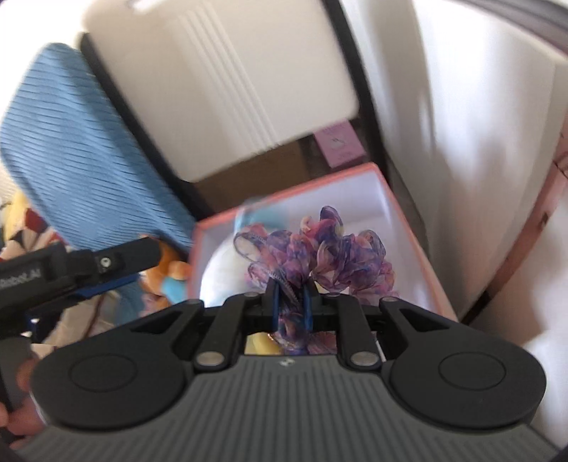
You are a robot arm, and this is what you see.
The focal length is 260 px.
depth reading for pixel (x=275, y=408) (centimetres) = 4.4
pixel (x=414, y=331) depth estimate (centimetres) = 6.7
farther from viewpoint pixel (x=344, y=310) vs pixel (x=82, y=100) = pixel (x=82, y=100)
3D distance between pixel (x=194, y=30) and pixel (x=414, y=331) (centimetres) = 33.9
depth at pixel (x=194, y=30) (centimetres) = 22.6
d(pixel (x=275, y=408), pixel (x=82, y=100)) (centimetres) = 38.1
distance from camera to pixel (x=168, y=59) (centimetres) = 24.8
